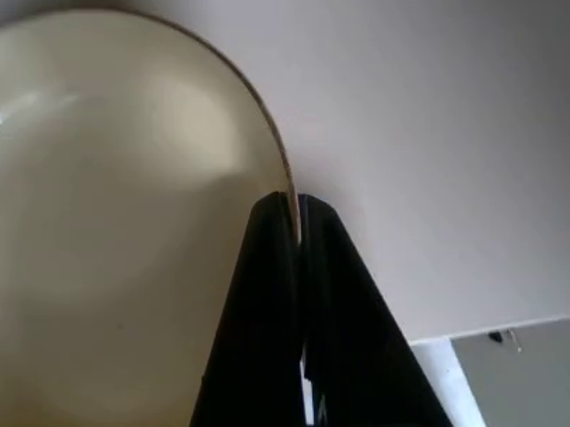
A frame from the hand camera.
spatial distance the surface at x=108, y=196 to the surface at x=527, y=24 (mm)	161
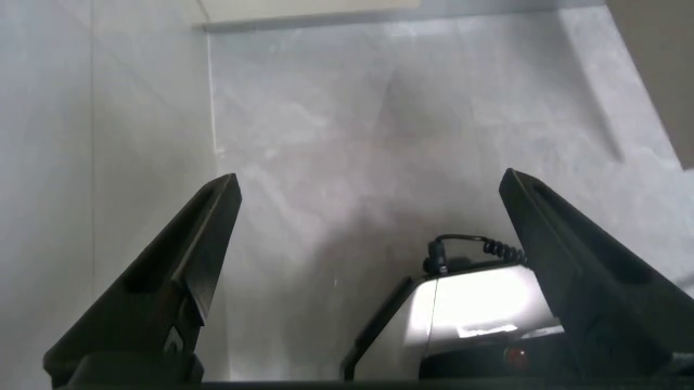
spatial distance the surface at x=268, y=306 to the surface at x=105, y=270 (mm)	371
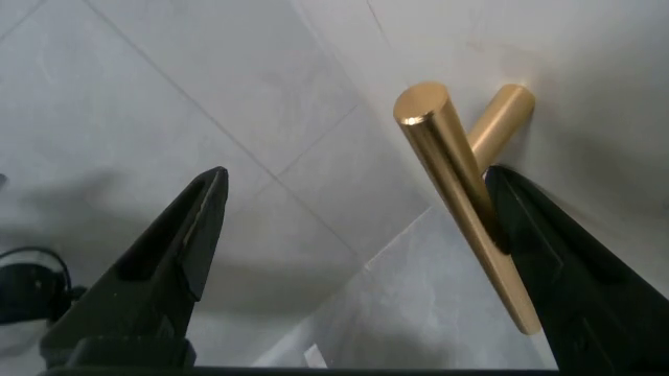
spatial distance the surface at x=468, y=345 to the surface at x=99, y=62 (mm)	785
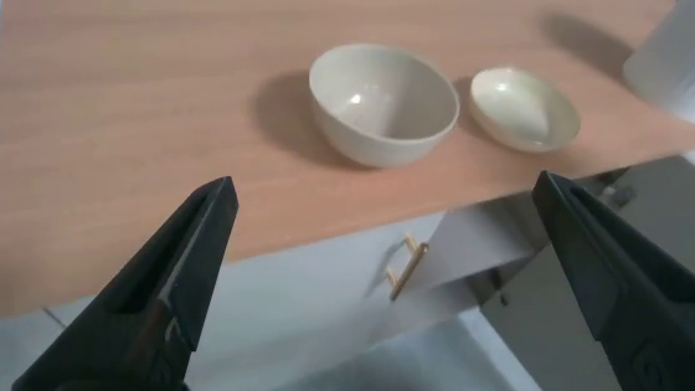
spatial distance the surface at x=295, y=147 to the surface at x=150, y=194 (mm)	123
